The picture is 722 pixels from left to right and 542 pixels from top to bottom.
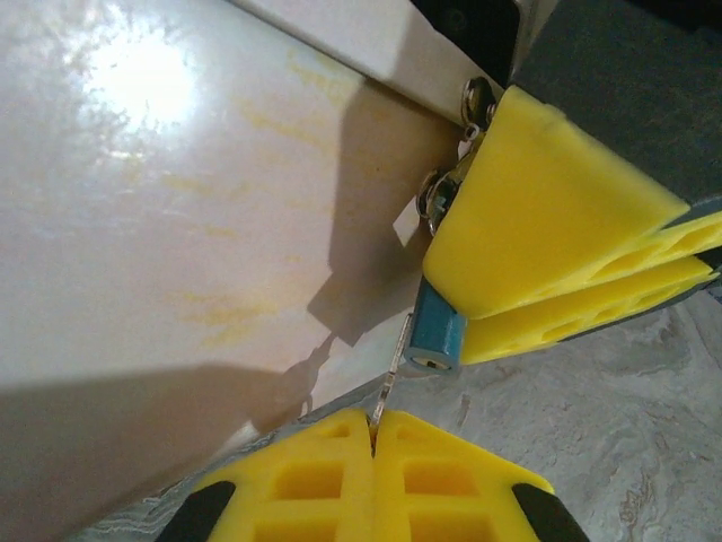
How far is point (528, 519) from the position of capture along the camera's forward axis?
2.18 inches

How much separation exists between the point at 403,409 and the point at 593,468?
0.449 feet

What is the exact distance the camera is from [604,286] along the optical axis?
3.61 inches

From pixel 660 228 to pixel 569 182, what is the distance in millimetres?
15

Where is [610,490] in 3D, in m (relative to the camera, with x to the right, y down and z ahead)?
(0.152, 0.136, 0.272)

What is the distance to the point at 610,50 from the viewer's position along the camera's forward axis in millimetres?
73

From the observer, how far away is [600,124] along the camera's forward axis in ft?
0.236

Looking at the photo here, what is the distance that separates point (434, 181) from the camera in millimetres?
95

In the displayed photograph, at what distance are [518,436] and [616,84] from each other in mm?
242

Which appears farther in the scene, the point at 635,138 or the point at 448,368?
the point at 448,368

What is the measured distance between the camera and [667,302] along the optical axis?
0.370 ft

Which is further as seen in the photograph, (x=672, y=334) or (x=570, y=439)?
(x=672, y=334)

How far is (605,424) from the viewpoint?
310 millimetres

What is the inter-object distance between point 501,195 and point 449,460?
0.045m

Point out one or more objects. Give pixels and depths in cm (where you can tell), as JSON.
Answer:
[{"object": "pink box", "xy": [169, 226]}, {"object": "teal padlock", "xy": [436, 337], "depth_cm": 8.4}, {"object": "key", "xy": [394, 364]}]

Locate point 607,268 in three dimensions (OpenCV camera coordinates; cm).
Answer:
(4.3, -0.1, 7.8)

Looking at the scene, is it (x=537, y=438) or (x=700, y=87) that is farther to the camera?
(x=537, y=438)

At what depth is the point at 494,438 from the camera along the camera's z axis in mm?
260
